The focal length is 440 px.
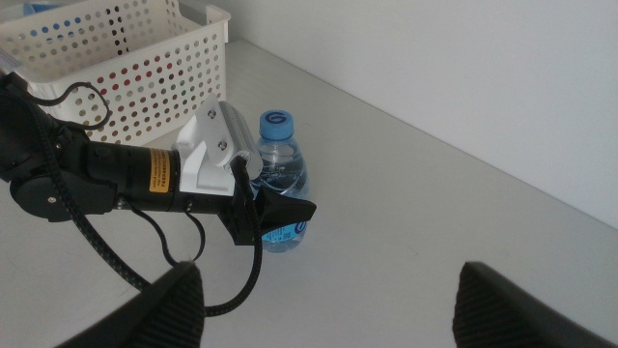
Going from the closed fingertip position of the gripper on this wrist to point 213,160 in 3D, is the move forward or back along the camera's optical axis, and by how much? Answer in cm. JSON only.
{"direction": "forward", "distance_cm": 23.6}

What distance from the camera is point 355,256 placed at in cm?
50.5

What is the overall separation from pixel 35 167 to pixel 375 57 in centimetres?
50.2

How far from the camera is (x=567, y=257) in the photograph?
1.679 ft

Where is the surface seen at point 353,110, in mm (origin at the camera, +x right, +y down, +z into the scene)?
(76, -105, 734)

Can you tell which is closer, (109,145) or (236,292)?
(109,145)

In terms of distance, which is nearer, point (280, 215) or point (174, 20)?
point (280, 215)

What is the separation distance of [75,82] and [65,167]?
0.186 m

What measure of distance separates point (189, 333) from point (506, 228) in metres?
0.516

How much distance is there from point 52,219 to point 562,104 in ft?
1.794

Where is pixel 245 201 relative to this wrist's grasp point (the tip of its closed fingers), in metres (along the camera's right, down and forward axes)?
(-0.060, -0.008, 0.251)

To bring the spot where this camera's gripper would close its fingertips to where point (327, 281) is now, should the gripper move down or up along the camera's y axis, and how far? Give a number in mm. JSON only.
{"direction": "down", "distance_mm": 87}

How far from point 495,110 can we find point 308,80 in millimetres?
342

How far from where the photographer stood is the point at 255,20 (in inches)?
32.71

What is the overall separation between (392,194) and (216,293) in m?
0.261

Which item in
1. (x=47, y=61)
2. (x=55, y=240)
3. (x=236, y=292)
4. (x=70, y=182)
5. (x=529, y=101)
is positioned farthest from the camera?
(x=47, y=61)

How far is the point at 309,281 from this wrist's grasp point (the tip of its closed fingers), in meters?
0.369

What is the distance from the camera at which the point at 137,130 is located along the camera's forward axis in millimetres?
593

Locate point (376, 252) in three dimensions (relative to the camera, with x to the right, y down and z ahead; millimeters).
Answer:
(78, 93, 509)

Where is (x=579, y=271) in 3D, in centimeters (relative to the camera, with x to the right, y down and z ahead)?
(30.7, 11.1, 49.8)

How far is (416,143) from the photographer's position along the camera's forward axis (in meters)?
0.671

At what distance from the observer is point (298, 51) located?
2.594 feet

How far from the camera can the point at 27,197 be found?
31.9 centimetres

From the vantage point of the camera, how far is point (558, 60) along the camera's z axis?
0.501 metres

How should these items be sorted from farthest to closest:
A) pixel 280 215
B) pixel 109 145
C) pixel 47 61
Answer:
pixel 47 61 > pixel 280 215 > pixel 109 145

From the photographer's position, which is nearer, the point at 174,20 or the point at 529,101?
the point at 529,101

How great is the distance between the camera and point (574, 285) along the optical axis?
0.483m
